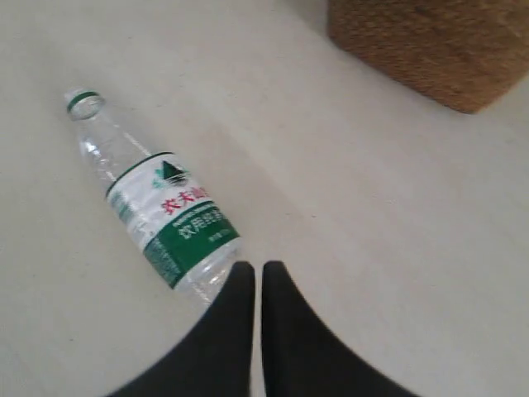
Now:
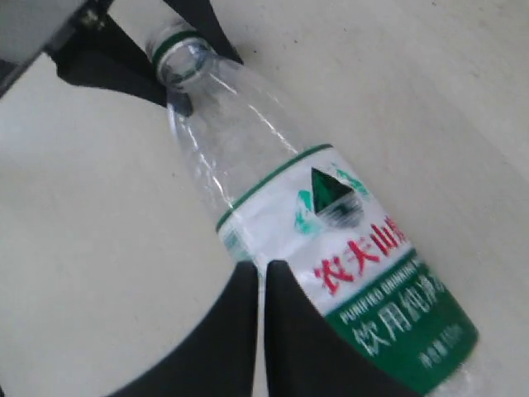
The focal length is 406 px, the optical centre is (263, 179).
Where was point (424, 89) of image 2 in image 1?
[232, 135]
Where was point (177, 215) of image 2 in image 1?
[78, 206]
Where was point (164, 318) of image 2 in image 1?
[62, 277]
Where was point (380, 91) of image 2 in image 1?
[211, 134]
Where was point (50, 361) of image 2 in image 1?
out of view
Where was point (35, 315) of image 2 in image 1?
out of view
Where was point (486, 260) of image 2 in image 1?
[261, 219]
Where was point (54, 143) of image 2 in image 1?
out of view
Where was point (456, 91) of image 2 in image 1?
[247, 137]
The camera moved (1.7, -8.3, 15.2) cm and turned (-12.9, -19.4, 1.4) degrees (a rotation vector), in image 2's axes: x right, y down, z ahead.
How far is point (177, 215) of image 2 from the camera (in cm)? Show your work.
Match in image 1: (78, 206)
Lens distortion: small
Corrected for the turn = (78, 206) rotated by (12.9, 19.4, -1.4) degrees = (226, 117)
Parallax in y = 117 - 215 = -98 px
Pixels from centre = 117 - 179 = -62 px
Depth = (focal length · move down - pixels from centre · move ahead) / parallax = (406 · (-8.3) - (-62) · 15.2) / (-98) = (-3369.8 - (-942.4)) / (-98) = -2427.4 / (-98) = 24.8 cm
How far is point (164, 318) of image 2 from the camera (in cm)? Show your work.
Match in image 1: (62, 277)
Lens distortion: small
Corrected for the turn = (62, 277) rotated by (12.9, 19.4, -1.4) degrees = (218, 181)
Parallax in y = 181 - 318 = -137 px
Pixels from centre = 181 - 179 = 2 px
Depth = (focal length · move down - pixels from centre · move ahead) / parallax = (406 · (-8.3) - 2 · 15.2) / (-137) = (-3369.8 - 30.4) / (-137) = -3400.2 / (-137) = 24.8 cm
